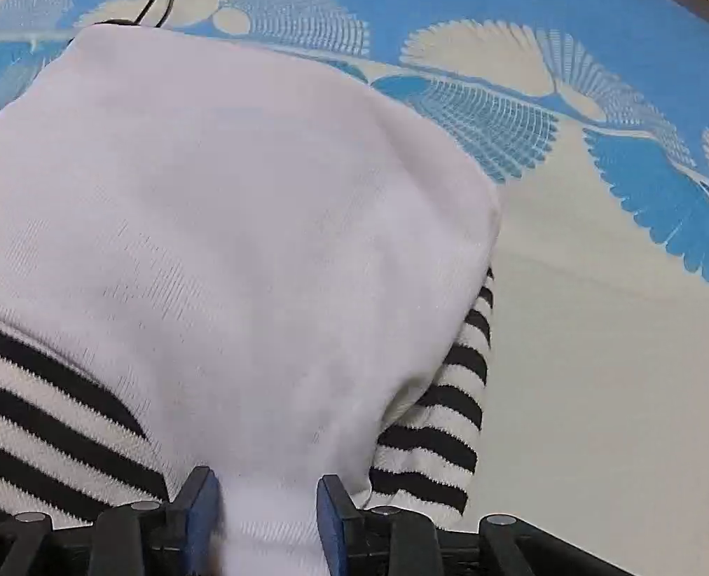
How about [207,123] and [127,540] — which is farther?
[207,123]

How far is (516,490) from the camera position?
0.637ft

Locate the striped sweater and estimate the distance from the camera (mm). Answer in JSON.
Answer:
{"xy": [203, 259], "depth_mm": 150}

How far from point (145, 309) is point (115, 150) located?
6.8 centimetres

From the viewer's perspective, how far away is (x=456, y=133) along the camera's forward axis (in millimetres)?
341

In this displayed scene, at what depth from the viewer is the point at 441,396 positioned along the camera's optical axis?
0.552 ft

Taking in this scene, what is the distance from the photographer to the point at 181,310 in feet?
0.462

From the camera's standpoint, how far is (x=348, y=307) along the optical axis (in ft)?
0.499

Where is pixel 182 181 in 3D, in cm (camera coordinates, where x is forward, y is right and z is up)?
(16.3, -5.5, 3.6)

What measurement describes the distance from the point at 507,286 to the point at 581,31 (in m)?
0.436

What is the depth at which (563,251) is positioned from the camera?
0.282 metres

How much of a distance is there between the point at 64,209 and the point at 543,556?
163 mm

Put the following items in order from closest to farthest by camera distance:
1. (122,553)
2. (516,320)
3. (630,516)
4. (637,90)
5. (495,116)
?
(122,553) → (630,516) → (516,320) → (495,116) → (637,90)

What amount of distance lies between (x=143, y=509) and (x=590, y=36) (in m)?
0.629

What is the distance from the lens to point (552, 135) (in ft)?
1.176

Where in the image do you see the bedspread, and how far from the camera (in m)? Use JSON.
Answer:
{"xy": [625, 420], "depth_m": 0.221}

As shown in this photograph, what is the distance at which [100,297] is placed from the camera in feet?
0.446

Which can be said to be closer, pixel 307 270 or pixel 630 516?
pixel 307 270

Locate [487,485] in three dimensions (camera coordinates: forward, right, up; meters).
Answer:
(0.193, 0.055, -0.076)

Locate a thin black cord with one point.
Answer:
(151,10)
